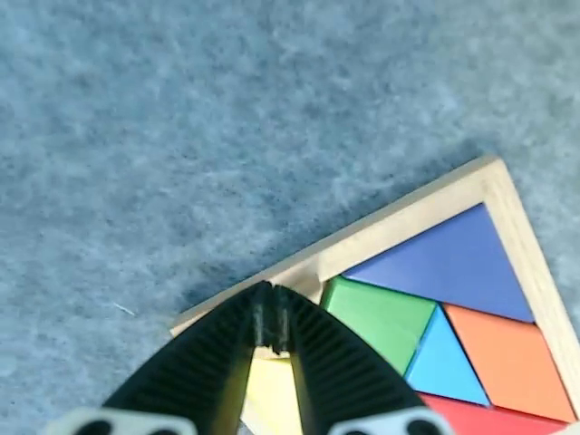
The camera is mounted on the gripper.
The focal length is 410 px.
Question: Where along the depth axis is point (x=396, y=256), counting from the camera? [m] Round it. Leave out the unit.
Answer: 0.13

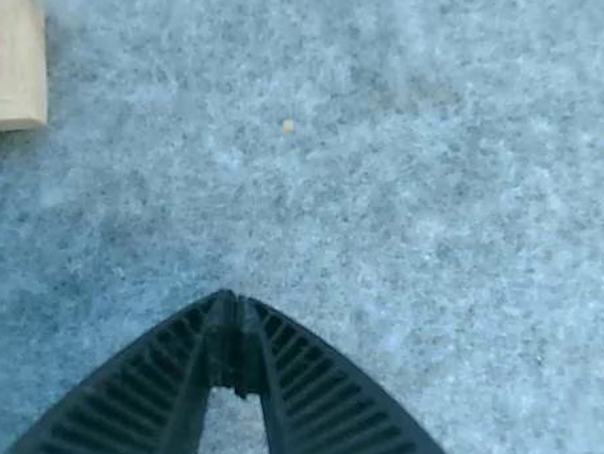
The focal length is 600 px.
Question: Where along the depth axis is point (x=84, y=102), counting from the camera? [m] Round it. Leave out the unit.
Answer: 0.13

